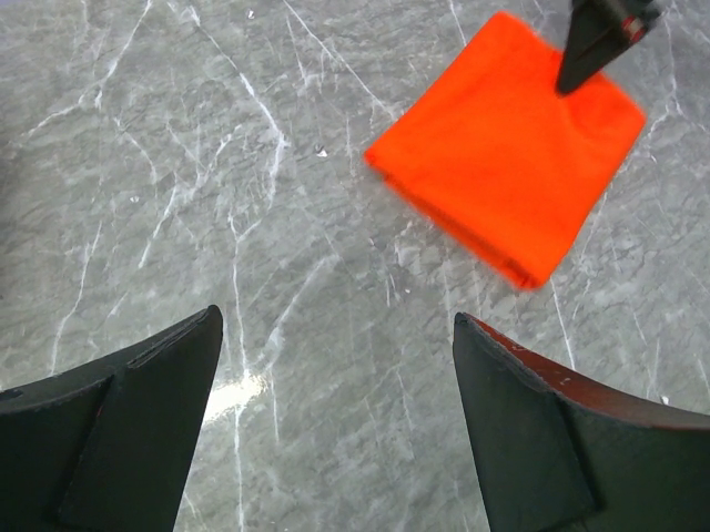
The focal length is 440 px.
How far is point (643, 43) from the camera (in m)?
0.542
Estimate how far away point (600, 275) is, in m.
0.414
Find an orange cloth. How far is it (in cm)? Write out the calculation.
Location: (506, 160)
Endpoints: (435, 83), (593, 206)
Apparent size = sqrt((593 - 435)^2 + (206 - 83)^2) = 200 px
Physical size: about 20.3 cm
Distance from the camera = focal length * physical size / apparent size = 440 * 20.3 / 200 = 44.7 cm
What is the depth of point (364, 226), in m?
0.403
